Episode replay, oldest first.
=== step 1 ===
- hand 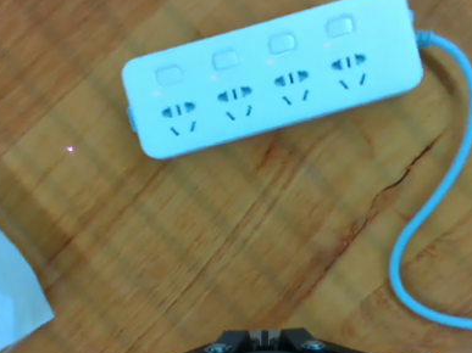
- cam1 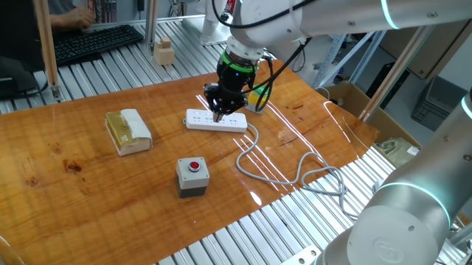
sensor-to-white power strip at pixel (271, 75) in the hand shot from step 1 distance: 396 millimetres
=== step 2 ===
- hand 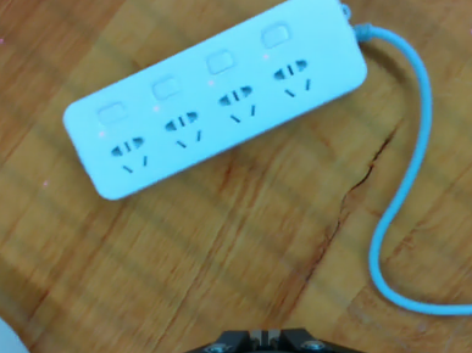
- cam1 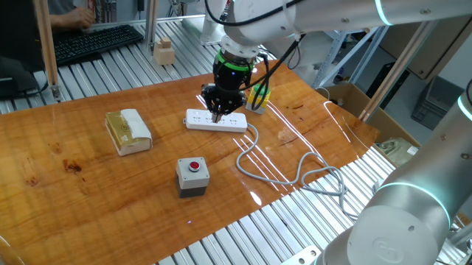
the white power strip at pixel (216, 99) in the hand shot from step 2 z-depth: 386 millimetres
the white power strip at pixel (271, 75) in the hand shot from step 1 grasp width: 74 millimetres
